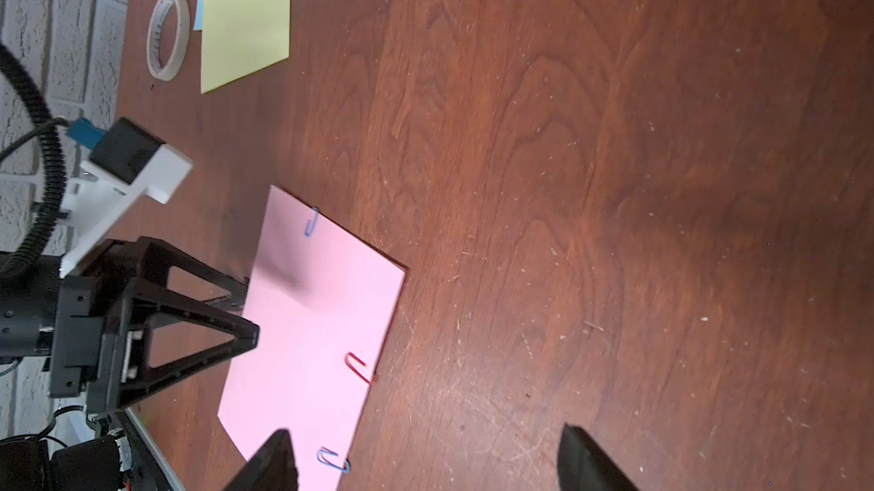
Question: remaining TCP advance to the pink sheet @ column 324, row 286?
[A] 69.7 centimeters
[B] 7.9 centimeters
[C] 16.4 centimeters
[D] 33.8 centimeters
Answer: C

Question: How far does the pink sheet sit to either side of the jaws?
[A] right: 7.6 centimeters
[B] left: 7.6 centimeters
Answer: B

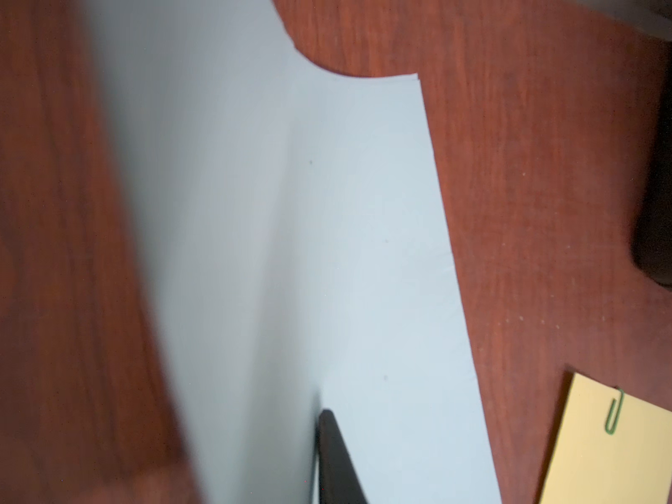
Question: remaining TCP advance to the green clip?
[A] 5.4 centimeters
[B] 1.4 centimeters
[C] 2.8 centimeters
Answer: A

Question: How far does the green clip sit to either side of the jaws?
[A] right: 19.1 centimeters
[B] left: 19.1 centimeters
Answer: A

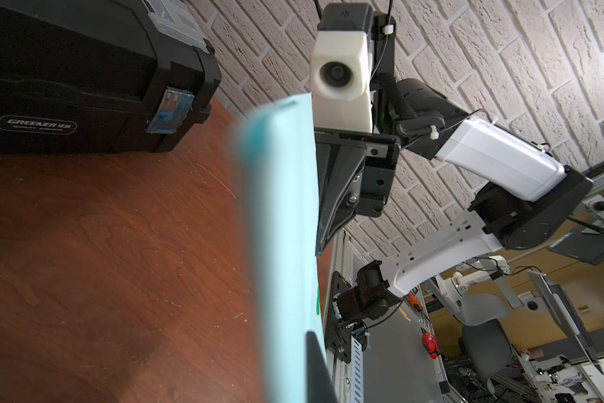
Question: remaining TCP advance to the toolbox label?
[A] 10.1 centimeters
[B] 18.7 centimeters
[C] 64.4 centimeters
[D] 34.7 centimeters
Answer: B

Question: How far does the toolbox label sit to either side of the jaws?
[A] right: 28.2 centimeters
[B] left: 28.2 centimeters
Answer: B

